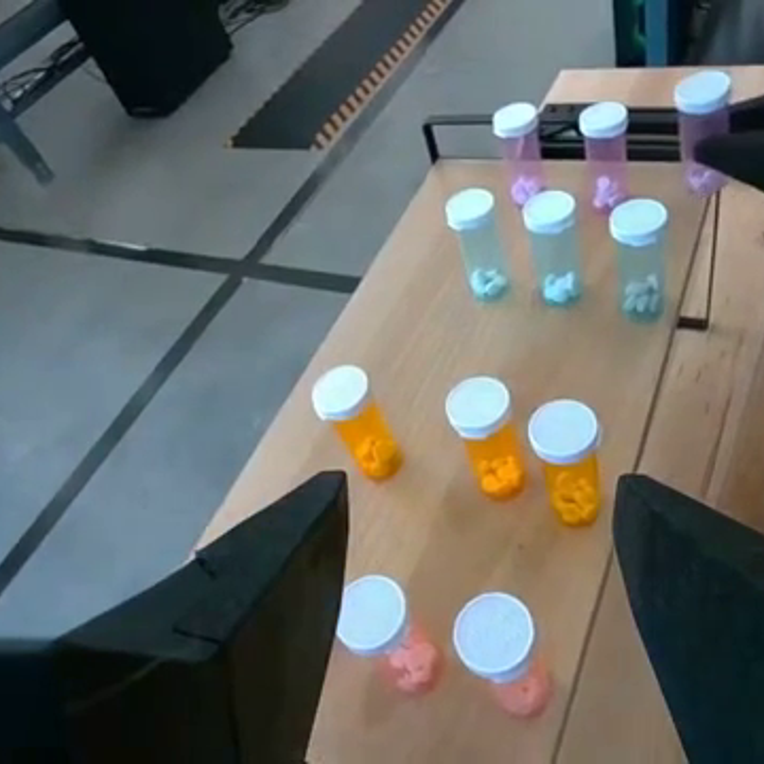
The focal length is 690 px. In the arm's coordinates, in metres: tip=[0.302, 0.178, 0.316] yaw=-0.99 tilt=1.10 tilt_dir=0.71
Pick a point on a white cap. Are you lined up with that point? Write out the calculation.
White cap: pixel (495, 627)
Where the gripper would land, going straight down: below the image
Error right in the image ~ -0.023 m
Error up in the image ~ 0.033 m
Image right, in the arm's axes = (cos(yaw), sin(yaw)) = (cos(-0.99), sin(-0.99)) = (0.549, -0.836)
Image up, in the arm's axes = (-sin(yaw), cos(yaw)) = (0.836, 0.549)
Move = error right * image right + error up * image up = -0.023 * (0.549, -0.836) + 0.033 * (0.836, 0.549) = (0.015, 0.037) m
New position = tip + move = (0.302, 0.178) + (0.015, 0.037) = (0.317, 0.215) m
Distance to move = sqrt(0.015**2 + 0.037**2) = 0.040 m
Lined up (within 0.02 m)? 0.040 >= 0.02, so no
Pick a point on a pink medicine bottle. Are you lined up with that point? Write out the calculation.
Pink medicine bottle: pixel (376, 633)
Where the gripper would land, going straight down: below the image
Error right in the image ~ -0.064 m
Error up in the image ~ 0.036 m
Image right, in the arm's axes = (cos(yaw), sin(yaw)) = (cos(-0.99), sin(-0.99)) = (0.549, -0.836)
Image up, in the arm's axes = (-sin(yaw), cos(yaw)) = (0.836, 0.549)
Move = error right * image right + error up * image up = -0.064 * (0.549, -0.836) + 0.036 * (0.836, 0.549) = (-0.005, 0.073) m
New position = tip + move = (0.302, 0.178) + (-0.005, 0.073) = (0.297, 0.251) m
Distance to move = sqrt((-0.005)**2 + 0.073**2) = 0.073 m
Lined up (within 0.02 m)? 0.073 >= 0.02, so no
